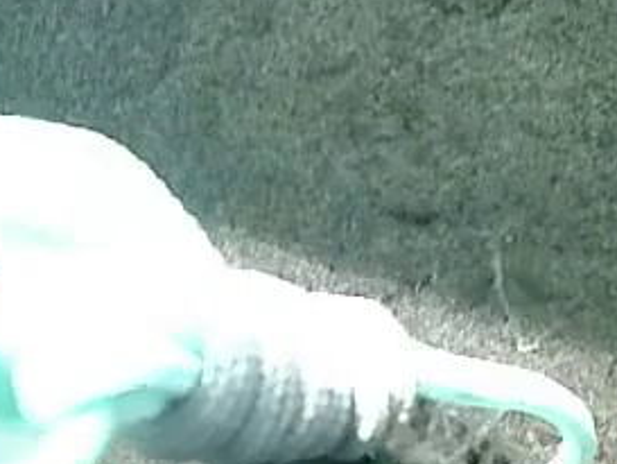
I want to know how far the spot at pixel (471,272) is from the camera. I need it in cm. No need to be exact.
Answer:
21 cm
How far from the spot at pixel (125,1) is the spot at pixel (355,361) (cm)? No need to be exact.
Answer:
16 cm
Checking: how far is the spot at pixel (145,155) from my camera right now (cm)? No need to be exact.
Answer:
23 cm
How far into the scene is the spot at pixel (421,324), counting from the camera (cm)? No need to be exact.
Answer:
21 cm
